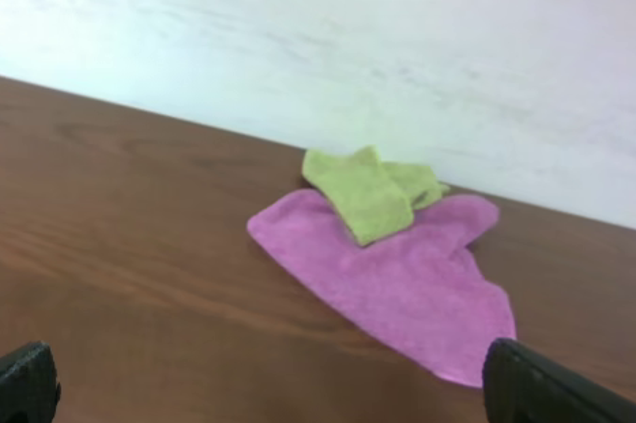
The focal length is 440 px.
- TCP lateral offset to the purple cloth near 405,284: 5.8 inches right.
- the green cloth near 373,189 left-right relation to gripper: Right.
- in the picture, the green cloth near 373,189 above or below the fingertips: Above.
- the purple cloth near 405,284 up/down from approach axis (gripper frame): 7.5 inches down.
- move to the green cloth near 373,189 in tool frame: 5.0 inches right, 4.6 inches down, 16.1 inches forward.
